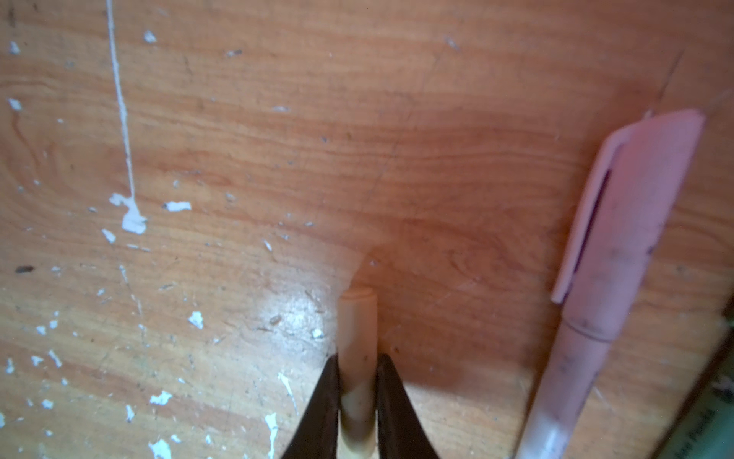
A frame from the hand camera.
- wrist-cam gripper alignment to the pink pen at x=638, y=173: right: 2.9 in, up: 2.7 in
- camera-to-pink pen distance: 2.6 in
